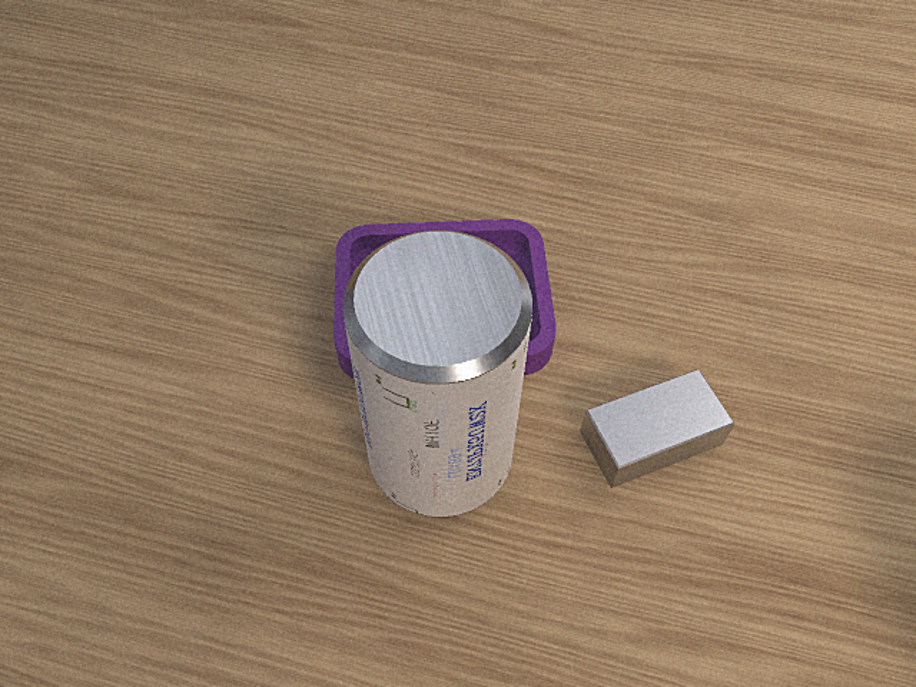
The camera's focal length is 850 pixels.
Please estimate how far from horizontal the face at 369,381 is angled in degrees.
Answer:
90
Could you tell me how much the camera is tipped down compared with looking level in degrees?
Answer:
56
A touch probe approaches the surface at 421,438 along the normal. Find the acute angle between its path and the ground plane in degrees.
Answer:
0
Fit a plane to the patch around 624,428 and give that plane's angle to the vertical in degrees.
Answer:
90
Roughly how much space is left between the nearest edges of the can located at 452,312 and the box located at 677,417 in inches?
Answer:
1.3
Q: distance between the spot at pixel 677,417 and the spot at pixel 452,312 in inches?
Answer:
5.6
